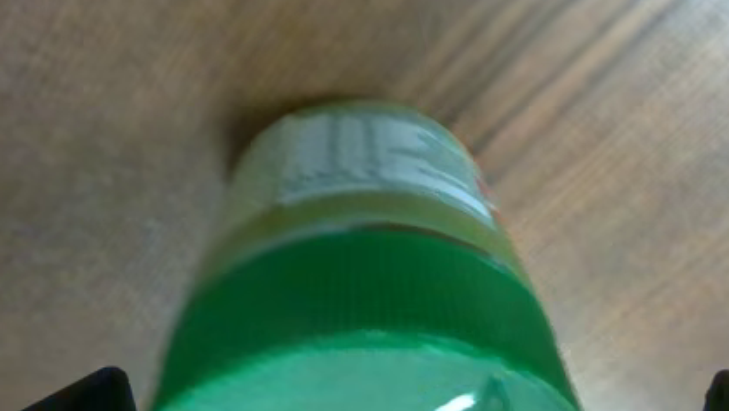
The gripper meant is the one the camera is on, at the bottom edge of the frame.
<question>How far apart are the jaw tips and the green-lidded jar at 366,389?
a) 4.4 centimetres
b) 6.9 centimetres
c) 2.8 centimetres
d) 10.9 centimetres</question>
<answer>c)</answer>
